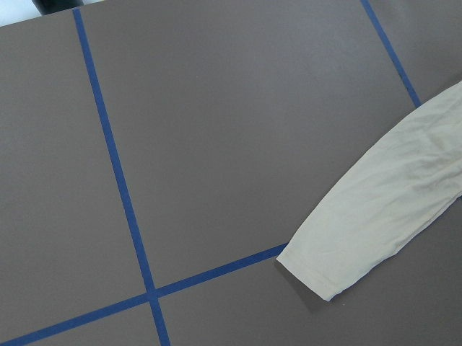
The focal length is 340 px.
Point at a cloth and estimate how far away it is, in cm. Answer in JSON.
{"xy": [405, 182], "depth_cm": 41.6}
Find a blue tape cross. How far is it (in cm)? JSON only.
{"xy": [141, 257], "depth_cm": 38.1}
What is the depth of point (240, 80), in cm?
44.4
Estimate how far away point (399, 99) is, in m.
0.451
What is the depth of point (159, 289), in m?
0.374
